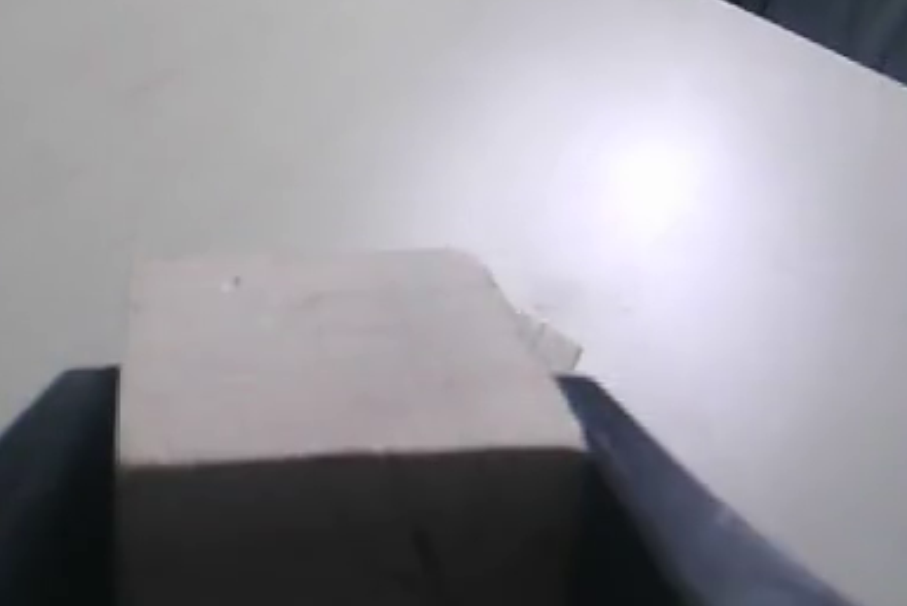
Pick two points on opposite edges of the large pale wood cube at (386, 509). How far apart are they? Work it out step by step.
Actual size ≈ 3.9 cm
Edge pixels: (118, 509), (576, 509)
Size in pixels = 576 − 118 = 458 px
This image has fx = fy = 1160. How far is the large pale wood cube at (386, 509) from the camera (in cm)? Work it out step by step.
Depth = focal length × actual size ÷ size in pixels = 1160 × 3.9 ÷ 458 = 9.9 cm
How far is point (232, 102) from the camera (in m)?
0.66
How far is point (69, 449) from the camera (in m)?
0.10
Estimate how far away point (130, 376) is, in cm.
10.7
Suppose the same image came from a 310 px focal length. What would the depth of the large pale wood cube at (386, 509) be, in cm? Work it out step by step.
Depth = focal length × actual size ÷ size in pixels = 310 × 3.9 ÷ 458 = 2.6 cm
